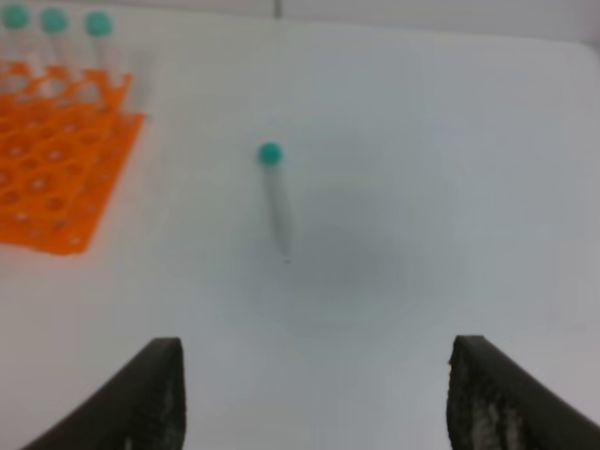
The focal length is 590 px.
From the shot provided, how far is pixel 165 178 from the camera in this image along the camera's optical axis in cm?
52.8

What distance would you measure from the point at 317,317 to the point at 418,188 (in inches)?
6.43

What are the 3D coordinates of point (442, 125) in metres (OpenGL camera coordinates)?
(0.141, 0.099, -0.585)

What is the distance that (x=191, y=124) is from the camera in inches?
22.49

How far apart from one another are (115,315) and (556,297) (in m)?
0.341

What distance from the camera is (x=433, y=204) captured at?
52.1 cm

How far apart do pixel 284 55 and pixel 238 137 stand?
13.6cm

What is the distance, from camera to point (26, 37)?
0.520m

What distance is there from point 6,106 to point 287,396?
1.174ft

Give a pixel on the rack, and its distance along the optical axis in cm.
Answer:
(46, 168), 46.9 cm

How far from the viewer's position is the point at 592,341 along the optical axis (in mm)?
445

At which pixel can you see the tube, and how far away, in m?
(276,203), 0.515 m

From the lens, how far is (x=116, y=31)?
0.666 m

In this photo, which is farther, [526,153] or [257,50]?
[257,50]

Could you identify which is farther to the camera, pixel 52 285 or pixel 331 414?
pixel 52 285

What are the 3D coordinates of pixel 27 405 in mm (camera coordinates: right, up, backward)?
(-183, -121, -399)

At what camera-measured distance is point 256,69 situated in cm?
62.7

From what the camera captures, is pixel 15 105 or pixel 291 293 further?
pixel 15 105

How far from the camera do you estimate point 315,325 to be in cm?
44.5
